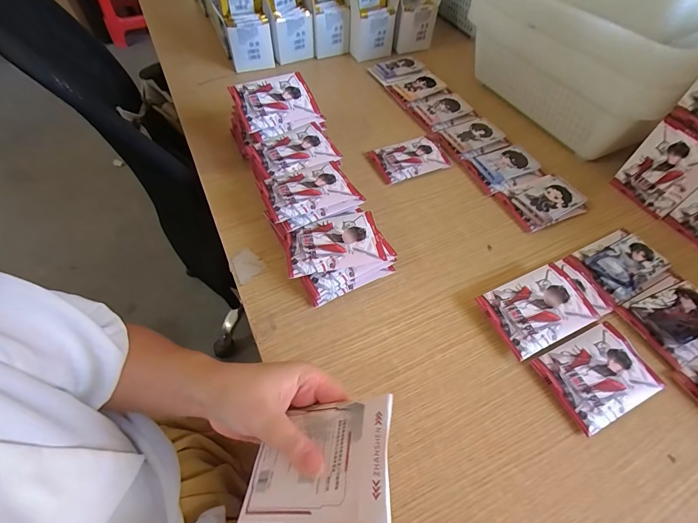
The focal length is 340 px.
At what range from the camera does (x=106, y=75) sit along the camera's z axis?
75.6cm

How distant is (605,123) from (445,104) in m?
0.228

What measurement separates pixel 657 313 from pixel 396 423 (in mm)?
298

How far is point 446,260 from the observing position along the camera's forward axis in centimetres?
40.9

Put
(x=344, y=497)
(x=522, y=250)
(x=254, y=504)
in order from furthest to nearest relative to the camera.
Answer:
(x=522, y=250) → (x=254, y=504) → (x=344, y=497)

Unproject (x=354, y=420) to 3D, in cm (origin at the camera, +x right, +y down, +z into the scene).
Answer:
(0.3, 10.6, 22.7)

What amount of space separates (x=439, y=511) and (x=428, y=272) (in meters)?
0.227

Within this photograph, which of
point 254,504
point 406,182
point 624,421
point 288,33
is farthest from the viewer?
point 288,33

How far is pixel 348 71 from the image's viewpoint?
68.1 cm

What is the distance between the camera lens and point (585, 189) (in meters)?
0.499

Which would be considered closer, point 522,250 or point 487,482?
point 487,482

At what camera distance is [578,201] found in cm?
44.2

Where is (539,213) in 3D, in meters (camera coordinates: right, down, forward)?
(0.243, -0.062, 0.434)

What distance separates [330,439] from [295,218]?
23.0 cm

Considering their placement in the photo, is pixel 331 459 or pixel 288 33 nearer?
pixel 331 459

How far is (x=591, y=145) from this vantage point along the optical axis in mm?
496

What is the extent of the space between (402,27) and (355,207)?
481 mm

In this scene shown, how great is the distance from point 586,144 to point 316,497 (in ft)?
1.858

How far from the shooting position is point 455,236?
0.429 metres

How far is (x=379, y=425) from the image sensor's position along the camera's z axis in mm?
215

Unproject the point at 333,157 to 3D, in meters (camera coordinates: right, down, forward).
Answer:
(-0.020, -0.135, 0.444)

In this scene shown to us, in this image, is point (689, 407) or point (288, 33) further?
point (288, 33)

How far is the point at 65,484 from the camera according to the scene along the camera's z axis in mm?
210
